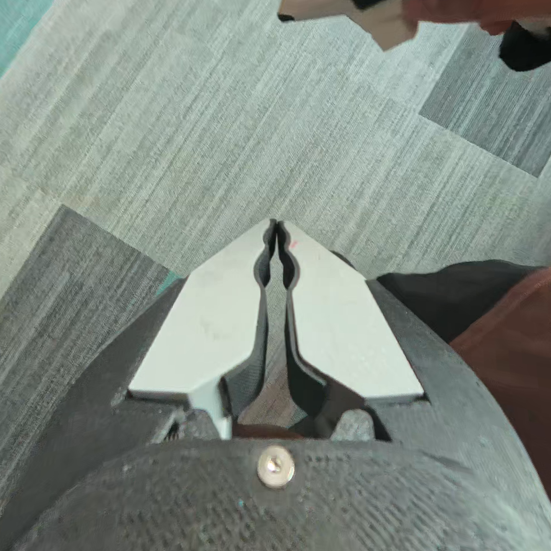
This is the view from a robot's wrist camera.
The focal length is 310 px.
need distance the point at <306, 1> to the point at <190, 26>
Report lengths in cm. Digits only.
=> 124.0
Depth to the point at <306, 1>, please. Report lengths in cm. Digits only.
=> 15.0
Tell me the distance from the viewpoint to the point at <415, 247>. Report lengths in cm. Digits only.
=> 104.0
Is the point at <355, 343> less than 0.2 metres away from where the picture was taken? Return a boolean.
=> True
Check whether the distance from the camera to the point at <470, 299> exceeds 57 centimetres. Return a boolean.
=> False
